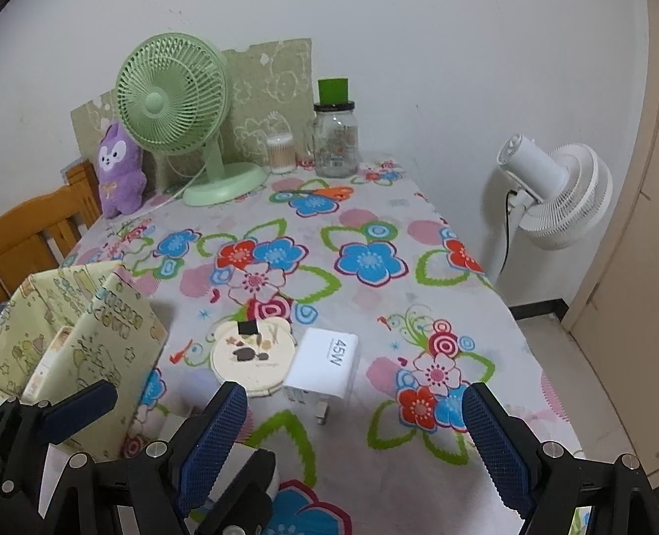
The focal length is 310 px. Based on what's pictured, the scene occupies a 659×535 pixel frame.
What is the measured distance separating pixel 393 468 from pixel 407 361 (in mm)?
91

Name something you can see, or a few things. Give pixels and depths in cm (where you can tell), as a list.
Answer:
- white floor fan [552,187]: 52.0 cm
- wooden chair [24,247]

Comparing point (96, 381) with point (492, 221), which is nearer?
point (96, 381)

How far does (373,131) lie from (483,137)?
282 millimetres

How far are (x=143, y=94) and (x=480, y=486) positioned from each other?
0.597 meters

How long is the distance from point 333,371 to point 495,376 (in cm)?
13.4

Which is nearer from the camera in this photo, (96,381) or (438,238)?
(96,381)

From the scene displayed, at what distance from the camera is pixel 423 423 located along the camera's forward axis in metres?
0.188

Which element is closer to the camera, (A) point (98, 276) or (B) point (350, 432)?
(B) point (350, 432)

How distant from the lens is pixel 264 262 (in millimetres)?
355

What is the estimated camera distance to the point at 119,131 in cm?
50.7

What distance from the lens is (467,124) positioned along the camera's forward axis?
0.624 m

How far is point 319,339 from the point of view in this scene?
228mm

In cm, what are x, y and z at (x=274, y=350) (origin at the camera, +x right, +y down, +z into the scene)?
(-4.5, 6.7, 23.9)

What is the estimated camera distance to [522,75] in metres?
0.530

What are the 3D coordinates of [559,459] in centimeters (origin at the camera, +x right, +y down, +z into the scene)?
(6.0, 4.9, 5.1)

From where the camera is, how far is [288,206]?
0.467 meters

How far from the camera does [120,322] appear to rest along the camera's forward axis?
20.3 centimetres
